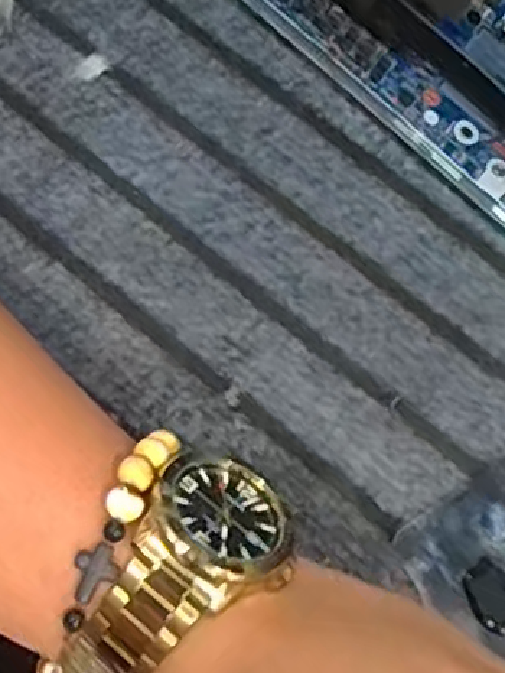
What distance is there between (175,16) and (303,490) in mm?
196

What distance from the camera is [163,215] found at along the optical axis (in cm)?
31.6

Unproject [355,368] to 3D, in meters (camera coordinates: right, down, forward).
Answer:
(0.038, 0.012, 0.310)

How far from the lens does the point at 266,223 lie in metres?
0.319

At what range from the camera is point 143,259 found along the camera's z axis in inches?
12.23

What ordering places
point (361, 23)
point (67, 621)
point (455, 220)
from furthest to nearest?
1. point (455, 220)
2. point (361, 23)
3. point (67, 621)

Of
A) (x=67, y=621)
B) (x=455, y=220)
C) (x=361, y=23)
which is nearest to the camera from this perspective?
(x=67, y=621)

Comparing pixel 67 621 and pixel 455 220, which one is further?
pixel 455 220

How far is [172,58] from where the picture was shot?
330mm

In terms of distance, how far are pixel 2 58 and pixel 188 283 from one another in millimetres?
120

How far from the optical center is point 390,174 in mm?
329

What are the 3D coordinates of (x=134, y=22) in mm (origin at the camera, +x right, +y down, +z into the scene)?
(-49, -129, 331)

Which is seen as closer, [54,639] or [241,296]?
[54,639]

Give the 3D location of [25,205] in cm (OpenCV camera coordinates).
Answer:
(-8.7, -5.0, 31.1)

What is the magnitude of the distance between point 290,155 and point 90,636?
7.62 inches

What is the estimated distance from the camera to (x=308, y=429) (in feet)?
1.000

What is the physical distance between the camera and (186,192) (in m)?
0.319

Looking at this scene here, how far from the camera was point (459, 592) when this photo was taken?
0.297m

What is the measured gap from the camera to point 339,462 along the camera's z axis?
0.995 ft

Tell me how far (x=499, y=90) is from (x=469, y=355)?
0.319 ft

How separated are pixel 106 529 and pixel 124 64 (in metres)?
0.193

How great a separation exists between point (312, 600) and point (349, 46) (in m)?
0.198
